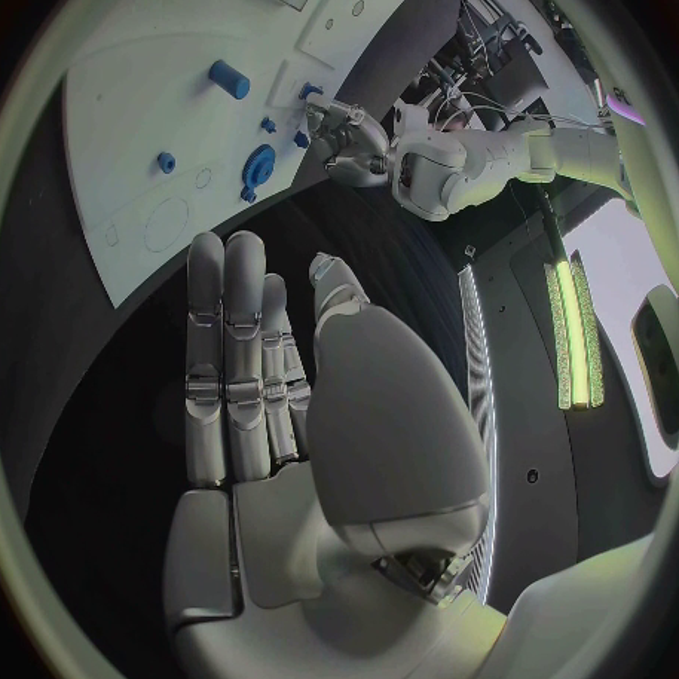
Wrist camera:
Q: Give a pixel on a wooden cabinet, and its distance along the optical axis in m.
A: Not in the image.
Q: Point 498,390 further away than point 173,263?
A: Yes.
